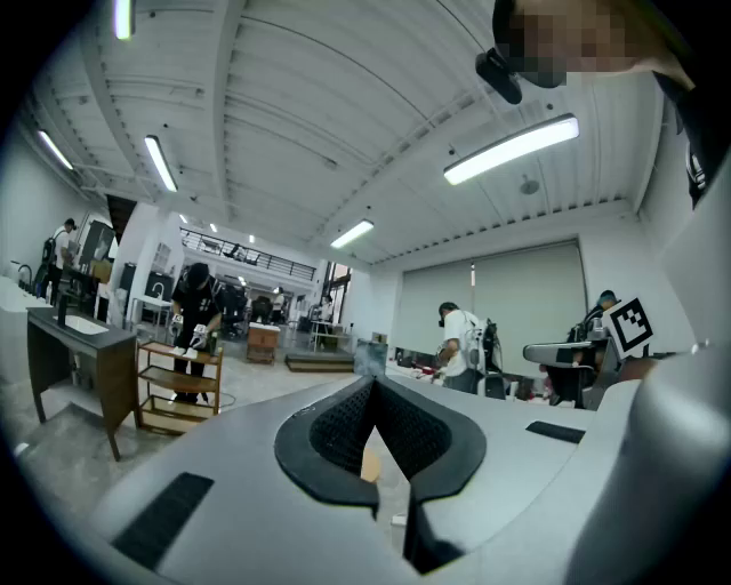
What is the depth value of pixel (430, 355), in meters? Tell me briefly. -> The distance from the camera to pixel (430, 355) is 3.135 m.
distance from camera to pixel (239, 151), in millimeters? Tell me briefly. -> Pixel (239, 151) appears at a camera distance of 1448 mm.
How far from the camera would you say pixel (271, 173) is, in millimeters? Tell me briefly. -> In camera coordinates, pixel (271, 173) has a depth of 1863 mm.
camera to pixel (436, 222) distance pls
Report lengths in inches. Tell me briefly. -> The range from the camera to pixel (436, 222) is 101.3 in.
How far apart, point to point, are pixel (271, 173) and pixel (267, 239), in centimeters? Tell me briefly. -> Pixel (271, 173) and pixel (267, 239) sit about 193.4 cm from each other.
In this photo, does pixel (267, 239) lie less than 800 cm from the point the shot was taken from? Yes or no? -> Yes.
